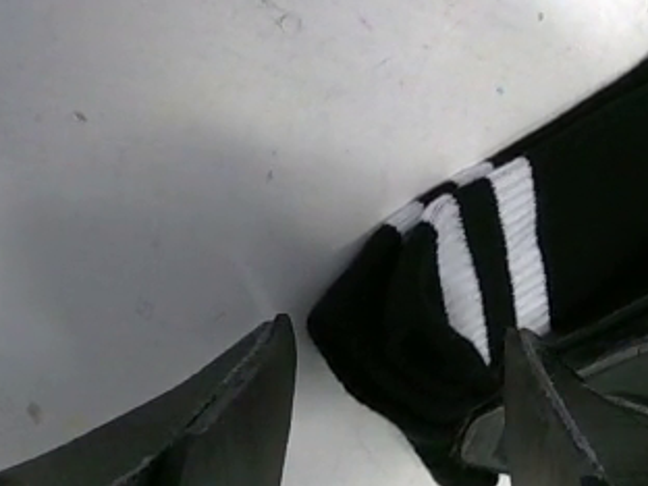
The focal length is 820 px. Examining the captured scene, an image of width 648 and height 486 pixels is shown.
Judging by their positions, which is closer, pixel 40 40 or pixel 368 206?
pixel 40 40

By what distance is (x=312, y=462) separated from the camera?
7.17 inches

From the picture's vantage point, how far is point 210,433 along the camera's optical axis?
97 mm

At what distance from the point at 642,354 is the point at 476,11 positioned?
85mm

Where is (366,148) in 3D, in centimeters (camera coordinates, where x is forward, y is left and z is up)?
(15.5, -0.8, 1.8)

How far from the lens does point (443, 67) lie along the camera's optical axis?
15.6 centimetres

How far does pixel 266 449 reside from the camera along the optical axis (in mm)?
127

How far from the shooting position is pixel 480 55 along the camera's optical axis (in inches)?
6.28

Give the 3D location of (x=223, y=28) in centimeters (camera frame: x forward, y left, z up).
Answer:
(13.1, 1.5, 3.4)

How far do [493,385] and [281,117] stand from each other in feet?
0.274

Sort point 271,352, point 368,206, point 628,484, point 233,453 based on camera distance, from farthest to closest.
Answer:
point 368,206 > point 271,352 > point 233,453 > point 628,484

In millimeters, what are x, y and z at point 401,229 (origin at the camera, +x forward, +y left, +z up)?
(162, -16, 3)

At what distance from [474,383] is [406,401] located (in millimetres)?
19

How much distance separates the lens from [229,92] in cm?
13.6

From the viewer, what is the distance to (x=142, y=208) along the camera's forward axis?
0.447 ft

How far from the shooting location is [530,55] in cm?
16.6

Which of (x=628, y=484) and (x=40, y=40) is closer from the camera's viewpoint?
(x=628, y=484)

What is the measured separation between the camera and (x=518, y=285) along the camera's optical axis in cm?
18.4

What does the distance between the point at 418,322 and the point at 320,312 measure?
0.86 inches

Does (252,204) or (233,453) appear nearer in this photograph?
(233,453)

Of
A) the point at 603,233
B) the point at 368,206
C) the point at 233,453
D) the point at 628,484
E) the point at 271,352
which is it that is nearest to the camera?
the point at 628,484

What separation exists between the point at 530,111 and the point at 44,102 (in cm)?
9.9
